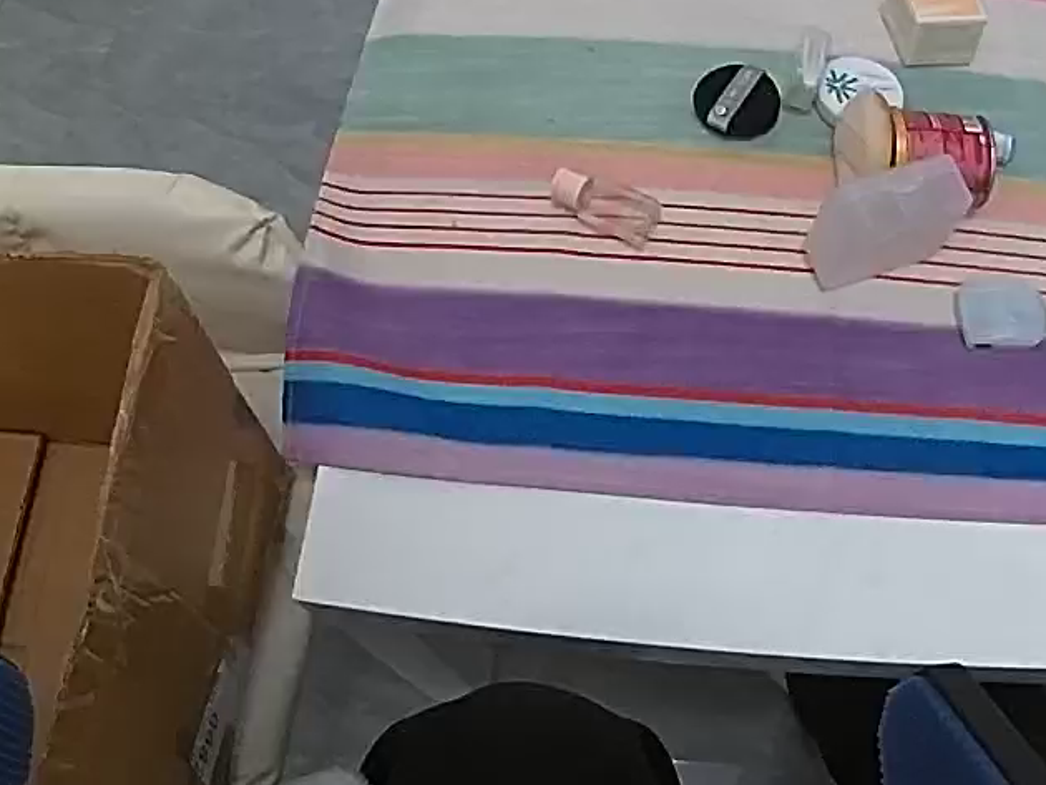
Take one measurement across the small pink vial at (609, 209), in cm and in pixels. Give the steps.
True span ~ 6.4 cm
Endpoints: (550, 187), (655, 227)
Span in pixels = sqrt((655 - 550)**2 + (227 - 187)**2) = 112 px
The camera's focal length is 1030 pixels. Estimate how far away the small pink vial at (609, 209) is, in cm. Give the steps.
Distance = focal length * true span / span in pixels = 1030 * 6.4 / 112 = 58.9 cm
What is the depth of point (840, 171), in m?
0.563
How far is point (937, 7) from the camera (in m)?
0.564
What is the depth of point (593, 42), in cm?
63.9
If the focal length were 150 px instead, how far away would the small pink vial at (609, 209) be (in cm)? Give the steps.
Distance = focal length * true span / span in pixels = 150 * 6.4 / 112 = 8.6 cm
